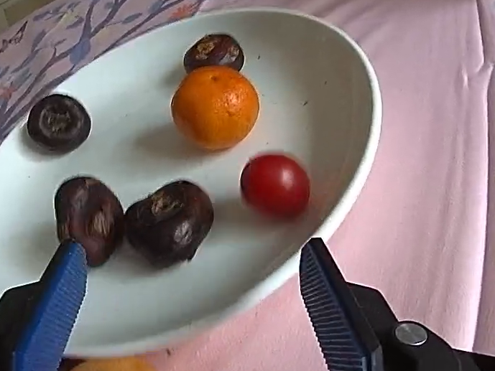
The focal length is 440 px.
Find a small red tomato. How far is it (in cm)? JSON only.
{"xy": [273, 182], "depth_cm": 17.9}
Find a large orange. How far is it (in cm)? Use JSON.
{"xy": [218, 101], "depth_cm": 22.6}
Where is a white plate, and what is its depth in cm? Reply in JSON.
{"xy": [313, 78], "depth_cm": 25.4}
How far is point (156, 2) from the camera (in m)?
0.481
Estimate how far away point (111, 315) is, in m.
0.192
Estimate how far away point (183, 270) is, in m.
0.199
